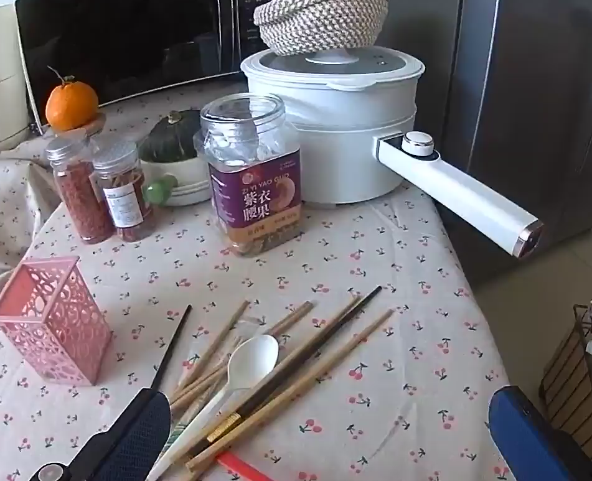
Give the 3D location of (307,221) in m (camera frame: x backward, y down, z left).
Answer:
(-0.483, -0.024, -0.015)

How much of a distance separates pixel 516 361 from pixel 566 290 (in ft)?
0.963

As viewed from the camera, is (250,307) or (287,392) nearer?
(287,392)

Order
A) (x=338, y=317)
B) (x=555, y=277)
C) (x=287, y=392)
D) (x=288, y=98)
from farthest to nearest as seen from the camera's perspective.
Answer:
(x=555, y=277), (x=288, y=98), (x=338, y=317), (x=287, y=392)

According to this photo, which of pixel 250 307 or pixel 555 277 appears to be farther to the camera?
pixel 555 277

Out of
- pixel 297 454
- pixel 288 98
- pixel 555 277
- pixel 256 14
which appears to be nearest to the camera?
pixel 297 454

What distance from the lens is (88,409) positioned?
286 mm

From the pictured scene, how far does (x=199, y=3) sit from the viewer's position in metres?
0.530

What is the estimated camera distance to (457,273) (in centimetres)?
39.8

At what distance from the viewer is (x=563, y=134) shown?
587 millimetres

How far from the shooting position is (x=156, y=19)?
523mm

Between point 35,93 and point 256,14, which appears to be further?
point 35,93

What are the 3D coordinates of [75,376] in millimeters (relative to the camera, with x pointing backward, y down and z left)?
(-296, 118, 208)

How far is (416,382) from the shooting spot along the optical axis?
0.297m

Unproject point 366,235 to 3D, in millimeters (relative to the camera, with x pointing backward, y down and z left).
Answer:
(-455, -6, -84)

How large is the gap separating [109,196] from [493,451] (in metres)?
0.472

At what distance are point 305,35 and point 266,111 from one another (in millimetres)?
124

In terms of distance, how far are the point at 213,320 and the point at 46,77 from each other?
1.649 feet

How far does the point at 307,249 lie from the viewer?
440mm

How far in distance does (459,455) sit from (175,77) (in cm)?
66.4

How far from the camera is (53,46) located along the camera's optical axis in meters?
0.470

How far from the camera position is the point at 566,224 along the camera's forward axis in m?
0.803

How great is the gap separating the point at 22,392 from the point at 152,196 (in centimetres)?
27.0
